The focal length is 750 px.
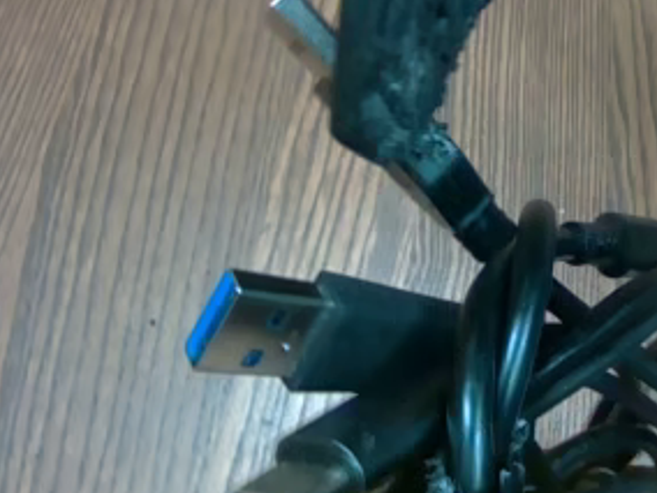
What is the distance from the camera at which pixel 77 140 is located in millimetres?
415

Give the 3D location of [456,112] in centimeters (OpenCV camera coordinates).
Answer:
(6.5, -6.8, 37.6)

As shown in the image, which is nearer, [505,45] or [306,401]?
[306,401]

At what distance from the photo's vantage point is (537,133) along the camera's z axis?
363 millimetres

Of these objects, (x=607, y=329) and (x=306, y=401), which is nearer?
(x=607, y=329)

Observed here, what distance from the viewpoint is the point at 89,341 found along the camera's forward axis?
0.372 meters

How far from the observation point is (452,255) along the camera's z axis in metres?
0.350

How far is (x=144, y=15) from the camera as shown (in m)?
0.438

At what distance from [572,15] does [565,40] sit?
17 mm

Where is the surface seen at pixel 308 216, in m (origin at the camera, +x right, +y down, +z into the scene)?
(-0.008, -0.015, 0.372)

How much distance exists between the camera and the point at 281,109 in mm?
397

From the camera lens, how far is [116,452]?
351 millimetres

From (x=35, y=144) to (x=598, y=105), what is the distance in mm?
287

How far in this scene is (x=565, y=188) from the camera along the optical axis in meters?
0.349

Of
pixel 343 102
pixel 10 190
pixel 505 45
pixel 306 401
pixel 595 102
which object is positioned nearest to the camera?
pixel 343 102

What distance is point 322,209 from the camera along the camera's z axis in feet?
1.221

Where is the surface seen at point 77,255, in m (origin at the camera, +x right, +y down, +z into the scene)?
(-0.115, 0.004, 0.390)

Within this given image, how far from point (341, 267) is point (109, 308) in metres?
0.108

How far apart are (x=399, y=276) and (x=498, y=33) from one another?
0.473ft

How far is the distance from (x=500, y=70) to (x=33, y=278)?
248 millimetres

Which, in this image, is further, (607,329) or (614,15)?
(614,15)

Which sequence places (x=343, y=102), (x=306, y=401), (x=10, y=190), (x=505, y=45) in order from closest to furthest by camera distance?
(x=343, y=102) → (x=306, y=401) → (x=505, y=45) → (x=10, y=190)

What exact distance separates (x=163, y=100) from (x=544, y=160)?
0.200 metres
